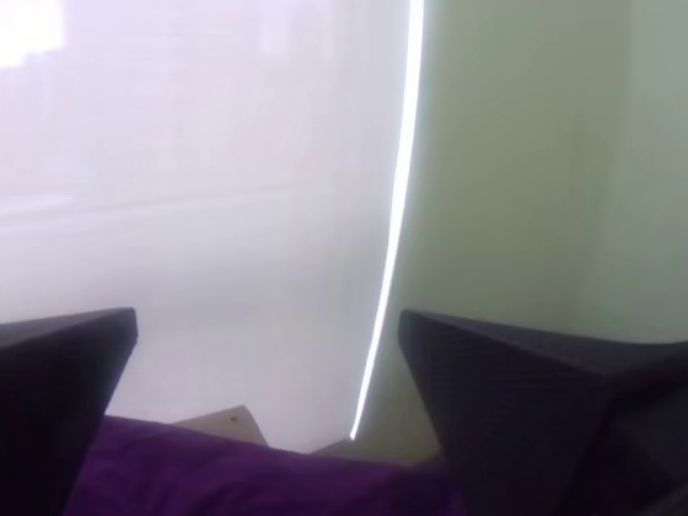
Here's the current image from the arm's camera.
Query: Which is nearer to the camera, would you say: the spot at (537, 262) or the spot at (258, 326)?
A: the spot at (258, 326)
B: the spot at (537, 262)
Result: B
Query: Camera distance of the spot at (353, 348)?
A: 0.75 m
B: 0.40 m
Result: A
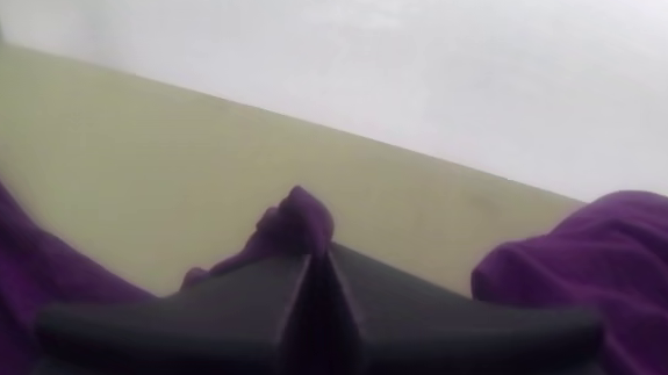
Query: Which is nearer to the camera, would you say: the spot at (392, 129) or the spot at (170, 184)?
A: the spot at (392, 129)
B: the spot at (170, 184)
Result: B
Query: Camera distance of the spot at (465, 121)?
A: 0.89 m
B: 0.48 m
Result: B
